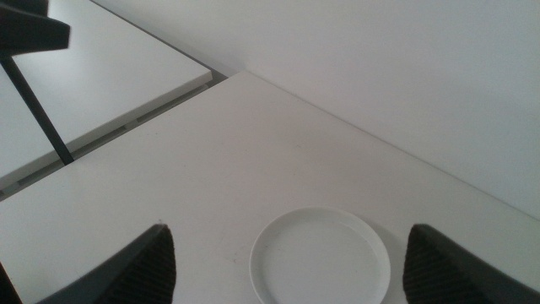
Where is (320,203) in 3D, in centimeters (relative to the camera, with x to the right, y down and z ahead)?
(8.0, 8.3, 60.8)

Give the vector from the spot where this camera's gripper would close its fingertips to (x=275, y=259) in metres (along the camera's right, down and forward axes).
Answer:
(0.001, 0.120, 0.417)

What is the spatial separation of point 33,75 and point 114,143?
38.2 centimetres

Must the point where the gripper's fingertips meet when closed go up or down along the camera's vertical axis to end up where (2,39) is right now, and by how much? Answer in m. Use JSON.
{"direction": "up", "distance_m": 0.118}

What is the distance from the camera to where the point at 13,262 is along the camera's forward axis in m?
0.566

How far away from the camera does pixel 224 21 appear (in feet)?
2.881

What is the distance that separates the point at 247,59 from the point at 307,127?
25.8cm

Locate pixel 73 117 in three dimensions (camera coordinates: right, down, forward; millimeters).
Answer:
(-412, -70, 806)

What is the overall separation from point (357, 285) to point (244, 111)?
418 millimetres

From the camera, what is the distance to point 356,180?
0.635 meters

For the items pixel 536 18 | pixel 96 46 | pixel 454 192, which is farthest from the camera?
pixel 96 46

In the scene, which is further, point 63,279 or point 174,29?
point 174,29

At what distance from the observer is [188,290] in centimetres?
51.6

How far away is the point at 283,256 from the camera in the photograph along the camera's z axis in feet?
1.765

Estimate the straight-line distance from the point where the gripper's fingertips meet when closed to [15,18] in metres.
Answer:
0.298

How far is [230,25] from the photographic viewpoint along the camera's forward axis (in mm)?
867

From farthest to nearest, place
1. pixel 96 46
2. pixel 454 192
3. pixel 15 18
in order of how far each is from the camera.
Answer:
pixel 96 46
pixel 454 192
pixel 15 18

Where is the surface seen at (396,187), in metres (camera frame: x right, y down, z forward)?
(0.203, 0.059, 0.617)

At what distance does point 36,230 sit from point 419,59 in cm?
64.3

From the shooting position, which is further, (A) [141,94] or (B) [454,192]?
(A) [141,94]

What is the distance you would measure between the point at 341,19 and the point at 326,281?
408mm

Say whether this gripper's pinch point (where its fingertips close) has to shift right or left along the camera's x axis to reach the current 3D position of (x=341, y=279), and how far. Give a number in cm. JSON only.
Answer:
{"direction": "right", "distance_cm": 8.8}

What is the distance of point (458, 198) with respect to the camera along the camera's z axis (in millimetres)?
594

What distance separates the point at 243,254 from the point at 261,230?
1.83 inches

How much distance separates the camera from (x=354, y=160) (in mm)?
666

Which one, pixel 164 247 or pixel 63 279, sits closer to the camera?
pixel 164 247

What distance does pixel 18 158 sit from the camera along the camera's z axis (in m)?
0.718
